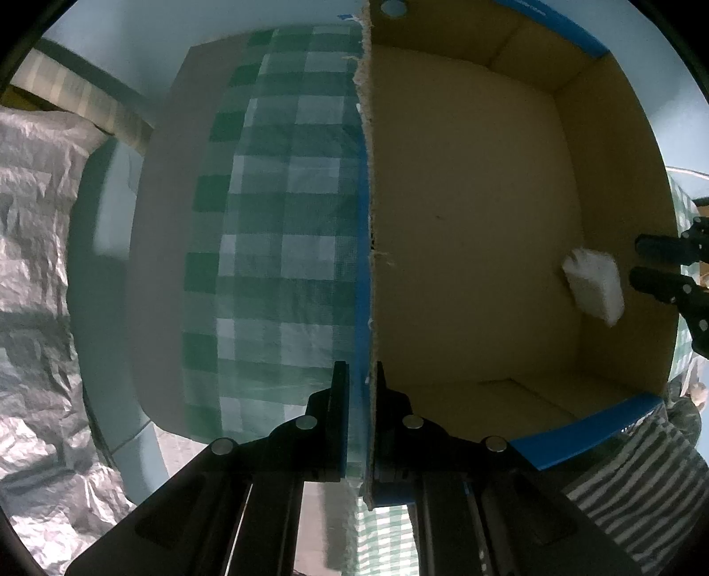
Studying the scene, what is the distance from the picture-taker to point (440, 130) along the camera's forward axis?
17.1 cm

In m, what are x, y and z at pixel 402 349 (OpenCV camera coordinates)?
(0.034, 0.035, 0.181)

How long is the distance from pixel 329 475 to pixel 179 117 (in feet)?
0.91

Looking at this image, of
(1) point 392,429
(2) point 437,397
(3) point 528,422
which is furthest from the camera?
(2) point 437,397

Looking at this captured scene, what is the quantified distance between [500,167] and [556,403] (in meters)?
0.18

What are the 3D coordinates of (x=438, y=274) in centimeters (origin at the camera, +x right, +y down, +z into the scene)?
(5.8, -1.6, 17.8)

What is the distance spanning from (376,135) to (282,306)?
0.454ft

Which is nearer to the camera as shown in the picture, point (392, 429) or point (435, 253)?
point (392, 429)

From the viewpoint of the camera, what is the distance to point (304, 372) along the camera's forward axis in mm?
185

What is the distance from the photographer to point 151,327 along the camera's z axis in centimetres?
17.8

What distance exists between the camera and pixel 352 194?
0.18 metres

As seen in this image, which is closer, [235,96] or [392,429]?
[392,429]

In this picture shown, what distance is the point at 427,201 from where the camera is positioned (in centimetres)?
17.4

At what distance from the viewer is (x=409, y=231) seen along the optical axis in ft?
0.57

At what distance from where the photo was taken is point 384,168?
0.566 feet

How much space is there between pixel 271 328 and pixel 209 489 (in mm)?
139

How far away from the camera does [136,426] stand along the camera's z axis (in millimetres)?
406
